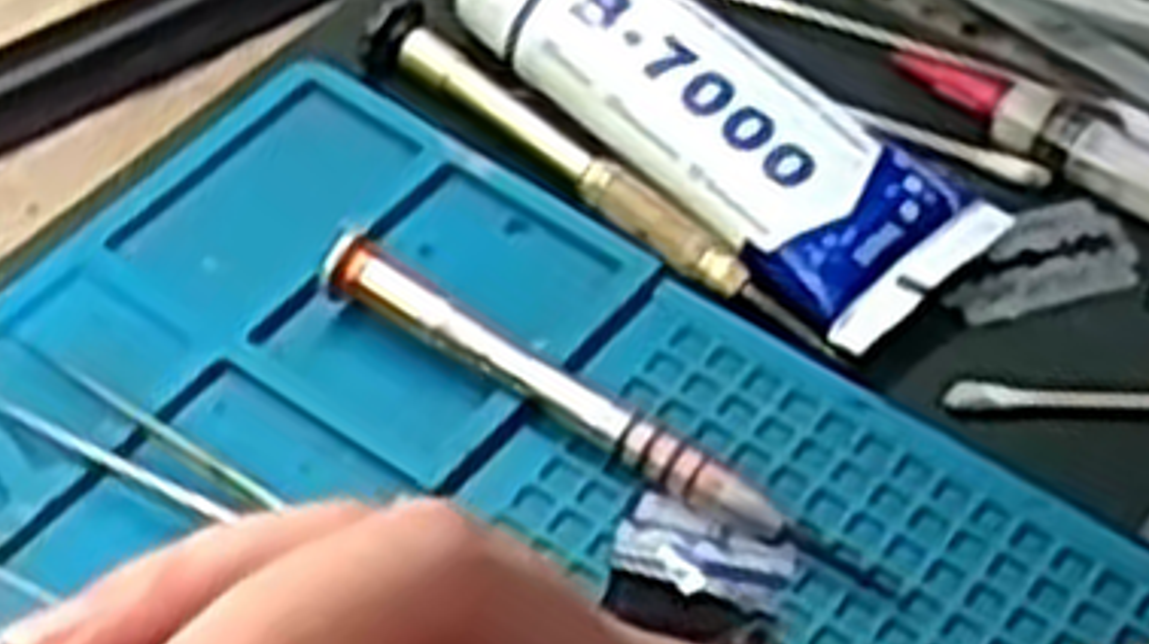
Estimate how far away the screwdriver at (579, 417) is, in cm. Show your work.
Opposite edges: (326, 255), (889, 594)
Real size across the view ≈ 11.5 cm
Size in the image = √((889 - 326)² + (594 - 255)²) = 657 px
Focal length ≈ 2410 px
Distance = focal length × real size / size in the image = 2410 × 11.5 / 657 = 42.2 cm
